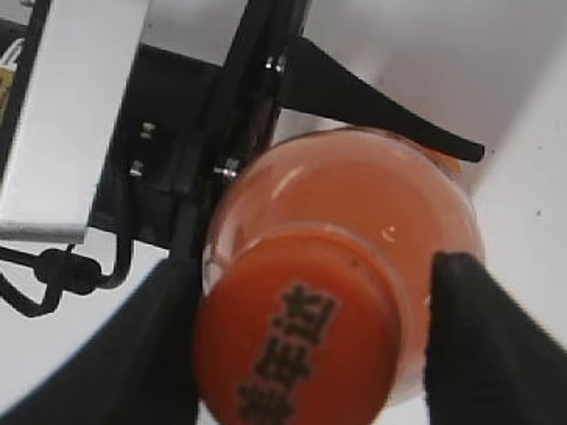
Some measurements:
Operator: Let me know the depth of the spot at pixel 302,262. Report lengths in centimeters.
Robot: 10.7 cm
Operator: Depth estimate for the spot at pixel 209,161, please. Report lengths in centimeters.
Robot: 23.5 cm
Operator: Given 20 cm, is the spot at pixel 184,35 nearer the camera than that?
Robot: no
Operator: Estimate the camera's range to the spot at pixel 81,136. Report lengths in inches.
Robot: 7.3 in
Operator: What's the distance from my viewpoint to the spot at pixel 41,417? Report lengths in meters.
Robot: 0.080 m
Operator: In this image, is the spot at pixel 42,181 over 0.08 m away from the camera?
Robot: yes
